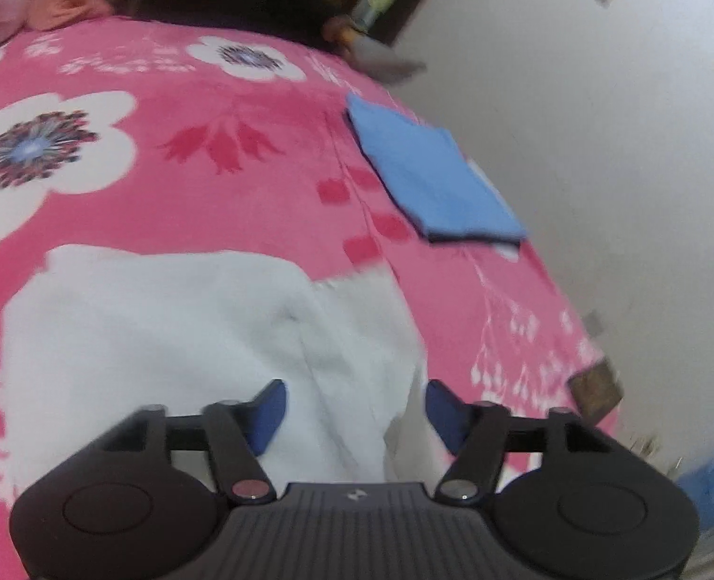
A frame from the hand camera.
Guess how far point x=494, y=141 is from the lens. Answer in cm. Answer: About 126.2 centimeters
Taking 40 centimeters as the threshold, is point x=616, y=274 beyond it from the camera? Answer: Yes
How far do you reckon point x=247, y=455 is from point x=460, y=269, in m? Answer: About 0.359 meters
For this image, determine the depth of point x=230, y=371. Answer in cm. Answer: About 15.8 centimeters
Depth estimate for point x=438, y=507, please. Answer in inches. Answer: About 2.2 inches
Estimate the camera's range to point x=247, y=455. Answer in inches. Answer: About 2.8 inches
